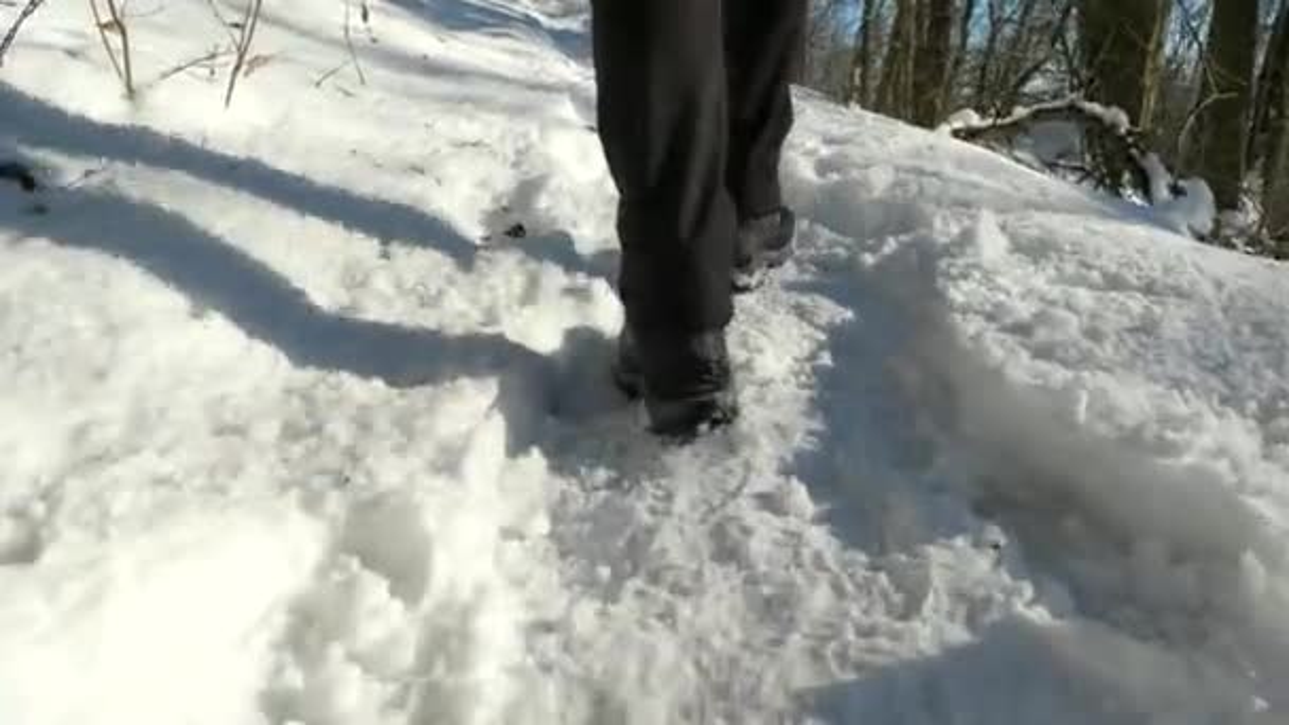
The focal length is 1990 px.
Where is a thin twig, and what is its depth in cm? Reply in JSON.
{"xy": [191, 64], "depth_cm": 492.2}
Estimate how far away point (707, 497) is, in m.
3.682
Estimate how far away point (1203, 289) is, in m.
4.025
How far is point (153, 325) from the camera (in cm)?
383.4
